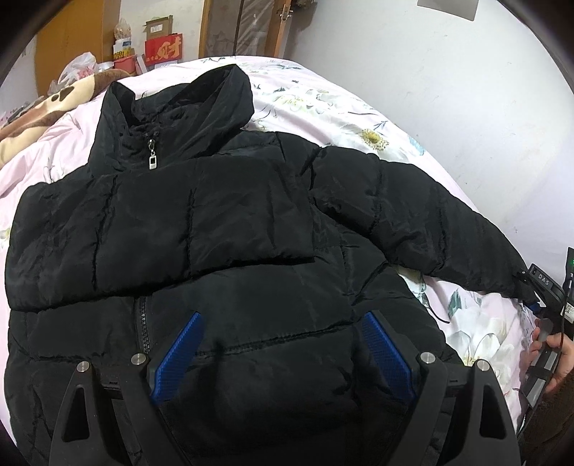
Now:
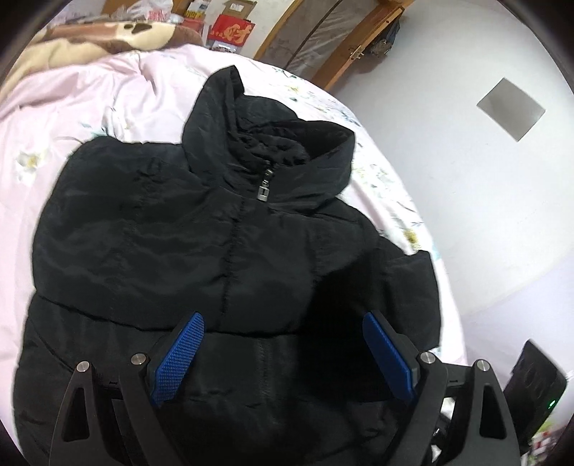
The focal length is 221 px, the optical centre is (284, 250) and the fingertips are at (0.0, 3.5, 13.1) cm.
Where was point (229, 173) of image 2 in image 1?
[118, 162]
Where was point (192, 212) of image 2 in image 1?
[77, 206]
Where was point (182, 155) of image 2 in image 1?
[88, 169]
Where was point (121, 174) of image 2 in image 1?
[36, 204]
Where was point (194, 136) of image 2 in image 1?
[95, 151]
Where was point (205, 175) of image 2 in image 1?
[101, 175]
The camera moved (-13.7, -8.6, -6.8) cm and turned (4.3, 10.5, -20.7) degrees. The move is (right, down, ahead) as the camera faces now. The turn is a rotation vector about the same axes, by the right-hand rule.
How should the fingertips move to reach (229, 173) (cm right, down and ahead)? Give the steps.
In image 1: (118, 162)
Lens distortion: too large to triangulate
Depth ≈ 26.1 cm
Right of the camera ≈ -7.0 cm
Down from the camera ≈ -9.7 cm
Offset = (right, down, depth) - fingertips = (-7.0, -9.7, 26.1) - (0.0, 3.5, 13.1) = (-7.0, -13.2, 13.0) cm
Between the fingers? no
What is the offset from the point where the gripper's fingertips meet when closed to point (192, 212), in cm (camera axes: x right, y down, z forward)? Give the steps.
In image 1: (77, 206)
Lens distortion: too large to triangulate
Depth ≈ 18.9 cm
Right of the camera ≈ -8.5 cm
Down from the camera ≈ -3.5 cm
Offset = (right, down, depth) - fingertips = (-8.5, -3.5, 18.9) - (0.0, 3.5, 13.1) = (-8.5, -7.0, 5.8) cm
Between the fingers? no
